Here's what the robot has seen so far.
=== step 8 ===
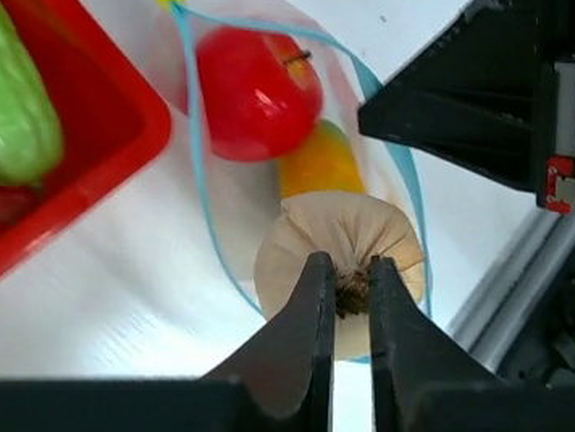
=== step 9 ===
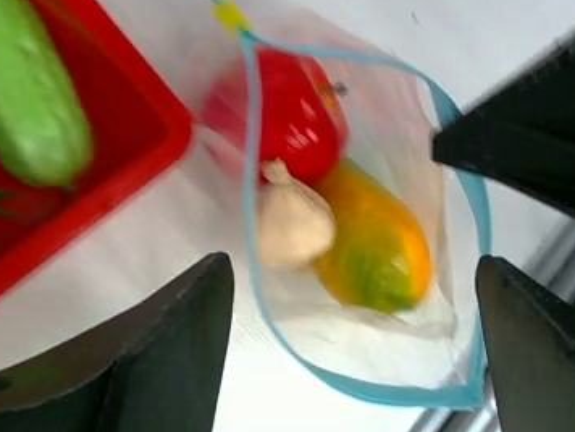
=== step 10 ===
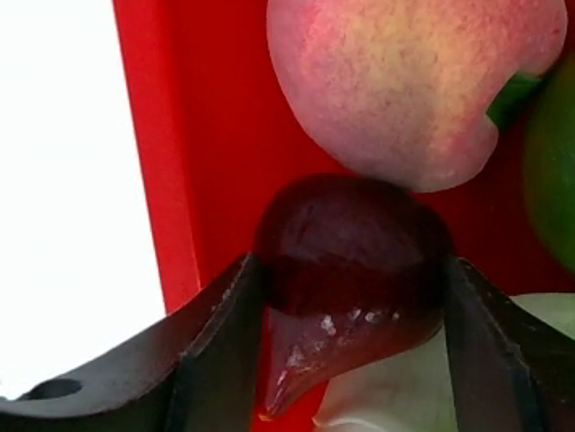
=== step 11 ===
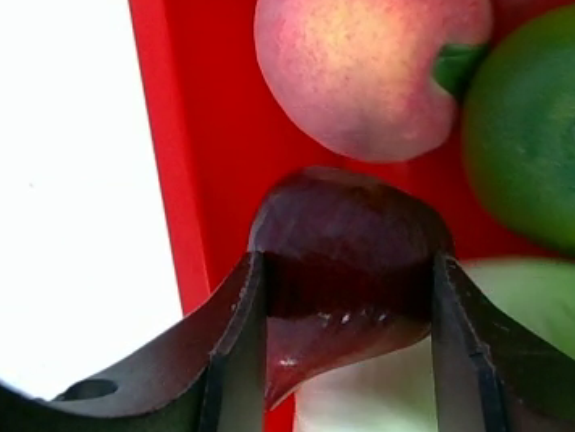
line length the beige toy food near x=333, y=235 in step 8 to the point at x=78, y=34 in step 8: 0.202 m
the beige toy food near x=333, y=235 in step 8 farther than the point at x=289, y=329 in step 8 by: 0.061 m
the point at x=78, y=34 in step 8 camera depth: 0.304 m
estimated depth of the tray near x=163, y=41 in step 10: 0.144 m
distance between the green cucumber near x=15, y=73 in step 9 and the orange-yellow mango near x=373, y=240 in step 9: 0.199 m
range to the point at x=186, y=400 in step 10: 0.081 m
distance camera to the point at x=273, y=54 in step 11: 0.188 m
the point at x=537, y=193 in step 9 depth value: 0.208 m
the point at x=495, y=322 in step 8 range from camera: 0.472 m
